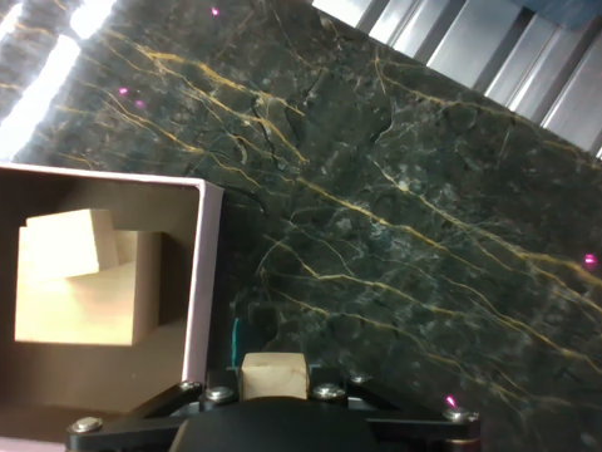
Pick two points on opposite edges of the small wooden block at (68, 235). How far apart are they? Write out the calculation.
Actual span ~ 3.0 cm
Edge pixels: (65, 212), (75, 275)
Span in the image = sqrt((75 - 65)**2 + (275 - 212)**2) = 64 px
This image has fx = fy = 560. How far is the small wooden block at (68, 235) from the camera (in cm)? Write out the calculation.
Depth = focal length * actual span / span in the image = 560 * 3.0 / 64 = 26.2 cm
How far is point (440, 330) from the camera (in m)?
0.34
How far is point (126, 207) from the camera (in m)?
0.35
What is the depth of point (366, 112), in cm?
34.8
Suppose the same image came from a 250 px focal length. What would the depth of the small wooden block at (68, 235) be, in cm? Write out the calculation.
Depth = focal length * actual span / span in the image = 250 * 3.0 / 64 = 11.7 cm
